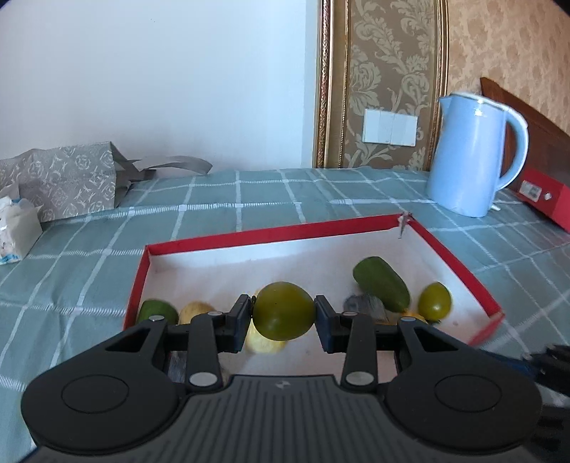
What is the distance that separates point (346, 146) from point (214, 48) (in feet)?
1.416

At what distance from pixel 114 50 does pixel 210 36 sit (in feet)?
0.880

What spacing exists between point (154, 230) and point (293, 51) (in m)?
0.574

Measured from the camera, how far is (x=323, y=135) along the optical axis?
61.6cm

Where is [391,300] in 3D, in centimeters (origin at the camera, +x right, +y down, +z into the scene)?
(9.2, 5.3, 20.7)

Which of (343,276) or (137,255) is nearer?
(343,276)

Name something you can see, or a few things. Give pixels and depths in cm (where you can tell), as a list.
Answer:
- red tray (443, 257): 26.3 cm
- tissue pack (16, 228)
- round green fruit (284, 311): 13.0 cm

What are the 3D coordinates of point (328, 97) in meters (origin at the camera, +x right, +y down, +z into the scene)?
(0.110, -0.332, 0.568)

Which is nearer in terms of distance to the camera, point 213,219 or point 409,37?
point 213,219

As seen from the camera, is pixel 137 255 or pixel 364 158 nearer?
pixel 137 255

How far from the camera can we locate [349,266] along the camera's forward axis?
0.286 metres

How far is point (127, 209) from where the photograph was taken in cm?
39.0

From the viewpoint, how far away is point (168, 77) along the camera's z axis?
1.819 feet

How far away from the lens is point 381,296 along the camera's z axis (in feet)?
0.702

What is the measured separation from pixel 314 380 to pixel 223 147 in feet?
2.309

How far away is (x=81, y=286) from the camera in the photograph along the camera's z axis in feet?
0.785

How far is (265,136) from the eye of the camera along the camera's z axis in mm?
690

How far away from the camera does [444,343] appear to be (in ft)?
0.236
